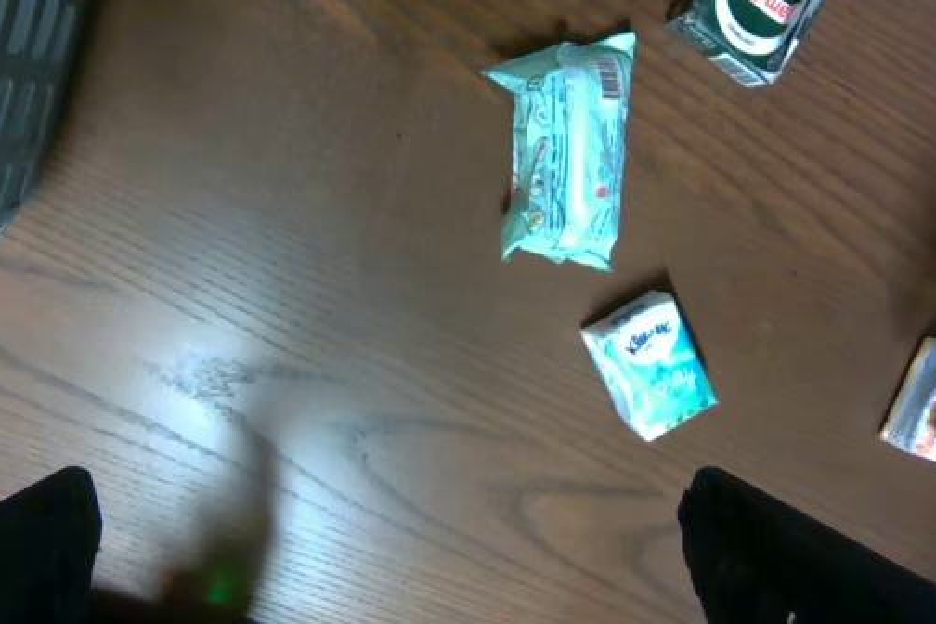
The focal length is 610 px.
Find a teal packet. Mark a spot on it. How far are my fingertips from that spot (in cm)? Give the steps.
Where the fingertips would meet: pixel (379, 504), depth ≈ 9.5 cm
Teal packet: pixel (569, 82), depth ≈ 29.9 cm
Forward = object depth - fingertip depth = 29.9 - 9.5 = 20.4 cm
Right of the fingertips ≈ 9.2 cm
Down from the fingertips ≈ -13.8 cm
Distance = √(forward² + right² + down²) = √(20.4² + 9.2² + (-13.8)²) = 26.3 cm
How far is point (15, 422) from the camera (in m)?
0.353
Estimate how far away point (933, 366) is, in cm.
38.0
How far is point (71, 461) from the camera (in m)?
0.361
